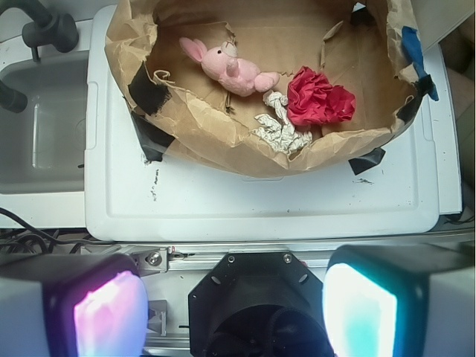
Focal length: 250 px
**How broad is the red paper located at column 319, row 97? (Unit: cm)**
That'd be about 6.3 cm.

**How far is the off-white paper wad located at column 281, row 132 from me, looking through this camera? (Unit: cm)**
Somewhere near 23.7 cm.

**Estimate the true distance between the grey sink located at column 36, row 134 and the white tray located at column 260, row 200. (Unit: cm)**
Somewhere around 29.3 cm.

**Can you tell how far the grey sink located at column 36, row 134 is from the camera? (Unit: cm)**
The camera is 29.8 cm from the grey sink located at column 36, row 134.

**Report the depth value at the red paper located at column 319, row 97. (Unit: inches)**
8.9 in.

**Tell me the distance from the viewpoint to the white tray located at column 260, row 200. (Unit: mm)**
I'd estimate 268 mm.

